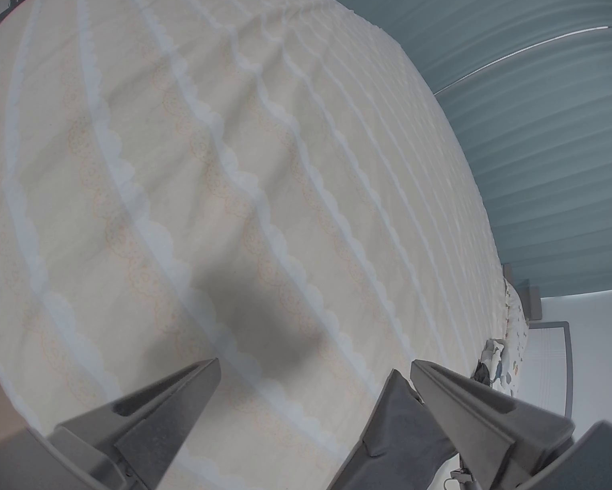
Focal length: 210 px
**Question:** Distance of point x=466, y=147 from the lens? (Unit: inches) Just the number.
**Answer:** 42.3

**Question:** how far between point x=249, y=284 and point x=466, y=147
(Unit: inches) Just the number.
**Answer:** 61.9

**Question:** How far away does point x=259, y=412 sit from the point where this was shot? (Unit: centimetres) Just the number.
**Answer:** 12.2

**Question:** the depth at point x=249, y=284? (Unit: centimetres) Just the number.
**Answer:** 14.5

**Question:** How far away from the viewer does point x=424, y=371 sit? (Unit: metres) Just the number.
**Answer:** 0.071

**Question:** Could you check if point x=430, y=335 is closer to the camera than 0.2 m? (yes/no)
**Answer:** no

